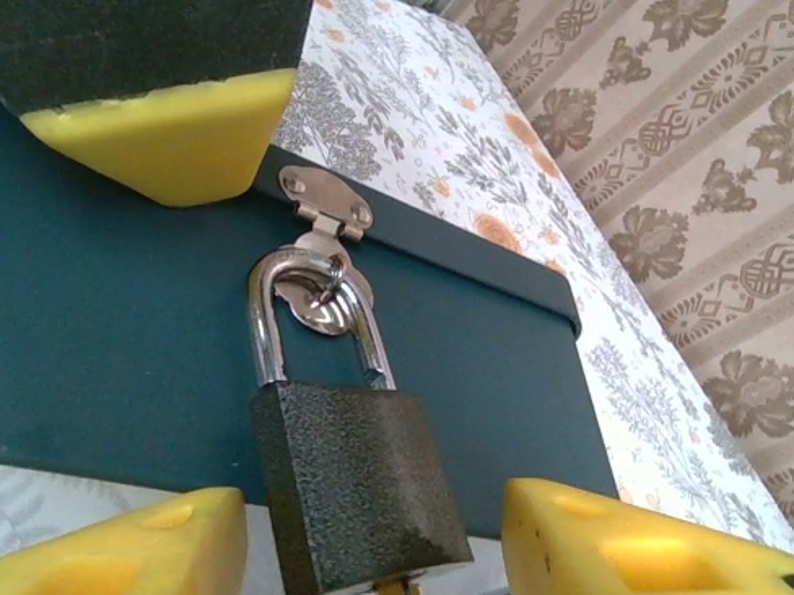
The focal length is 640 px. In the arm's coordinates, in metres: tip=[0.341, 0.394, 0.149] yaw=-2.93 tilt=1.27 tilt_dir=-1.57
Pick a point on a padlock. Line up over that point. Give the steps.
Padlock: pixel (358, 496)
Going straight down, the gripper lands at: (374, 511)
Offset right in the picture ≈ -0.008 m
Offset up in the picture ≈ -0.002 m
Picture right, in the arm's axes = (cos(yaw), sin(yaw)) = (cos(-2.93), sin(-2.93)) = (-0.978, -0.210)
Picture up, in the arm's axes = (-sin(yaw), cos(yaw)) = (0.210, -0.978)
Move = offset right × picture right + offset up × picture up = -0.008 × (-0.978, -0.210) + (-0.002) × (0.210, -0.978) = (0.007, 0.004) m
Goal = tip + move = (0.341, 0.394) + (0.007, 0.004) = (0.348, 0.398) m
Distance to move = √(0.007² + 0.004²) = 0.008 m
Already lined up (within 0.02 m)? 0.008 < 0.02, so yes
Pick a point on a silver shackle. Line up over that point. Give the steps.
Silver shackle: pixel (301, 265)
Going straight down, the gripper lands at: (374, 511)
Offset right in the picture ≈ -0.015 m
Offset up in the picture ≈ 0.042 m
Picture right, in the arm's axes = (cos(yaw), sin(yaw)) = (cos(-2.93), sin(-2.93)) = (-0.978, -0.210)
Picture up, in the arm's axes = (-sin(yaw), cos(yaw)) = (0.210, -0.978)
Move = offset right × picture right + offset up × picture up = -0.015 × (-0.978, -0.210) + 0.042 × (0.210, -0.978) = (0.023, -0.038) m
Goal = tip + move = (0.341, 0.394) + (0.023, -0.038) = (0.364, 0.356) m
Distance to move = √(0.023² + (-0.038)²) = 0.044 m
Already lined up (within 0.02 m)? 0.044 ≥ 0.02, so no
